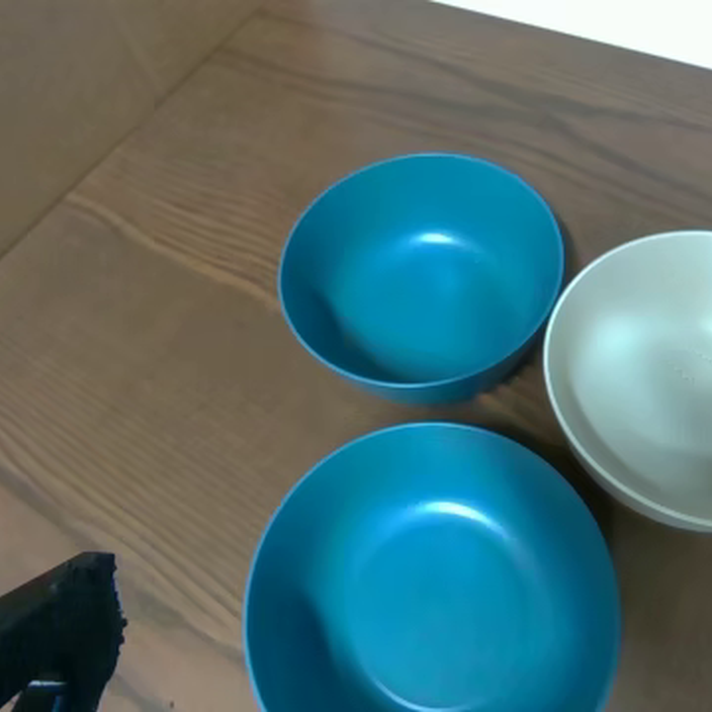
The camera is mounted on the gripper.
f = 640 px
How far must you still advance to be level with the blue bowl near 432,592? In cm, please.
Estimated 18.1 cm.

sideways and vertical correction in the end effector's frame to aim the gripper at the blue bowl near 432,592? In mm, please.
Move the gripper 11 mm right and 190 mm down.

